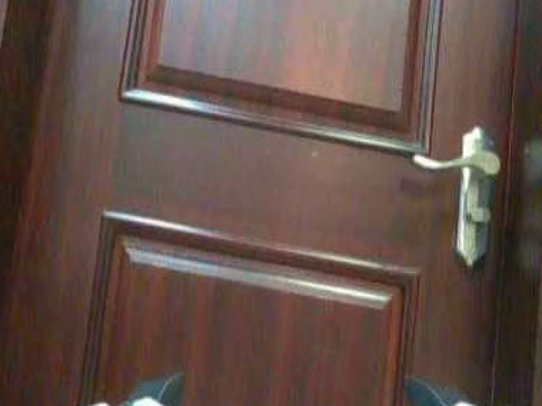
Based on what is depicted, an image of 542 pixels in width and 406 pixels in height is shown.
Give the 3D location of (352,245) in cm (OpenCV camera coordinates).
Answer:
(11.5, 4.5, 64.3)

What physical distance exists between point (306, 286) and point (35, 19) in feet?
1.496

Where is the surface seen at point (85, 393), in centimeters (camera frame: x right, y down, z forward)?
(-24.8, 19.3, 61.2)

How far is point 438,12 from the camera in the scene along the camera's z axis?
684 millimetres

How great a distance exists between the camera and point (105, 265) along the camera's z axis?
634 mm

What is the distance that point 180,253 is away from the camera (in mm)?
638

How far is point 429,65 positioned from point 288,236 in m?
0.278

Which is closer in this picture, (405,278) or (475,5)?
(405,278)

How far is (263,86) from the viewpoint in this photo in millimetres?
668

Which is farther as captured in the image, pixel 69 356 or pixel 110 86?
pixel 110 86

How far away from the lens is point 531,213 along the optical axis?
58.8 cm

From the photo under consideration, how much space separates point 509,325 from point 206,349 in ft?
1.325

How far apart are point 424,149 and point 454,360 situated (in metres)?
0.226

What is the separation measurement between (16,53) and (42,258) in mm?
202

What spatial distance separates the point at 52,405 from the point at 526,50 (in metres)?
0.743

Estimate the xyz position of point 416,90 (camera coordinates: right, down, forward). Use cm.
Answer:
(21.2, -12.1, 67.0)

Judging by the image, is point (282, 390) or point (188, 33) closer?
point (282, 390)

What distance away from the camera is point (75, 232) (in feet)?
2.089

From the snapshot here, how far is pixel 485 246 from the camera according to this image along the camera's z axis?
635 millimetres

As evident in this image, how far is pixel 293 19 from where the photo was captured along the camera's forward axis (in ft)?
2.230

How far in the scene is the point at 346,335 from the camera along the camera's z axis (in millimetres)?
630
